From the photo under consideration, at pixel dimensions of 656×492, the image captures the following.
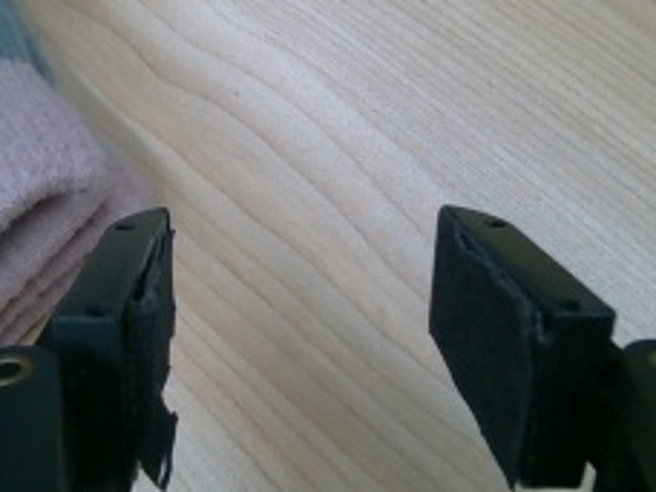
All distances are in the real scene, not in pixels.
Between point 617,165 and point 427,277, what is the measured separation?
0.198 feet

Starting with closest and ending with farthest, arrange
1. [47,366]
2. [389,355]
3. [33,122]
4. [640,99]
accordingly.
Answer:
[47,366] < [33,122] < [389,355] < [640,99]

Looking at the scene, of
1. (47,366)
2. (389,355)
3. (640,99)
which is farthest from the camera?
(640,99)

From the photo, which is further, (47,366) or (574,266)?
(574,266)

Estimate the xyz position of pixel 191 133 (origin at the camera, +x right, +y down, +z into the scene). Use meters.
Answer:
(-0.040, -0.032, 0.177)

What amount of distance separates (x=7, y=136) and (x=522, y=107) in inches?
5.35

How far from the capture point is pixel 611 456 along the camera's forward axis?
73 millimetres

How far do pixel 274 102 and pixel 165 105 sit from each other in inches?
1.28

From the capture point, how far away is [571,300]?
0.246 ft

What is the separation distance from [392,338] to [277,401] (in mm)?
33

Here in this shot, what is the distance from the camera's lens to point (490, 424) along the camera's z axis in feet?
0.281

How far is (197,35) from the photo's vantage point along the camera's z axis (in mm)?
186

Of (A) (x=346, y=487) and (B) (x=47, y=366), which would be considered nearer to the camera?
(B) (x=47, y=366)

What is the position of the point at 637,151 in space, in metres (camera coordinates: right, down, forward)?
(0.082, -0.026, 0.178)

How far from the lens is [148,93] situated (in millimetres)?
180

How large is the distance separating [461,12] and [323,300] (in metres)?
0.097

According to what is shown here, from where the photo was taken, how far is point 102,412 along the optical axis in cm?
7.0

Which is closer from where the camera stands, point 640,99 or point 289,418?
point 289,418

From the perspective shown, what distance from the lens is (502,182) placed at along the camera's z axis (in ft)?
0.571

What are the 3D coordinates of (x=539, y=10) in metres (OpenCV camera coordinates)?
(0.062, -0.070, 0.190)

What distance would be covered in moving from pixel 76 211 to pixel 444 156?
0.324 feet

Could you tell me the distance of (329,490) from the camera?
151 mm

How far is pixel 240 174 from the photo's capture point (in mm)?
173
